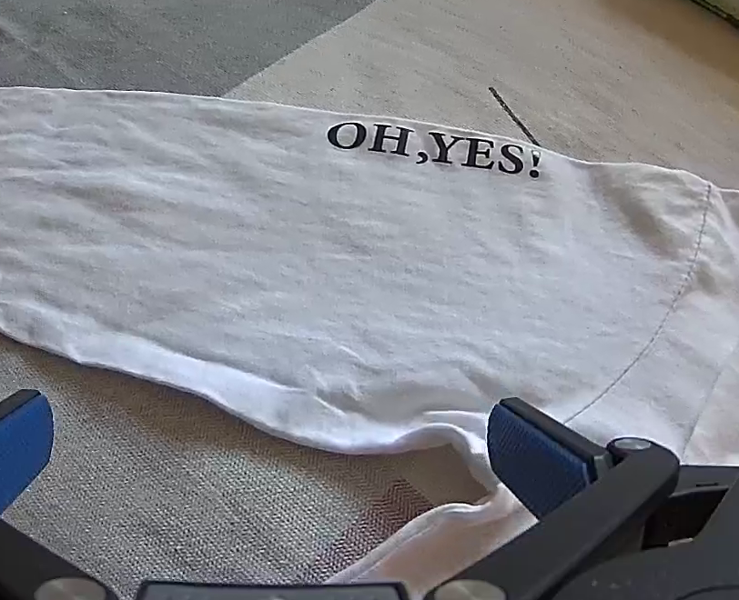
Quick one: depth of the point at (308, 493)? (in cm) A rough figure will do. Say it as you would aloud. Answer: Twenty centimetres
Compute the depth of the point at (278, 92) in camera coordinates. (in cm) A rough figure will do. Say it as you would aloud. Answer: Thirty centimetres
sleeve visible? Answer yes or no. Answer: Yes
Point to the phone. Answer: Not found
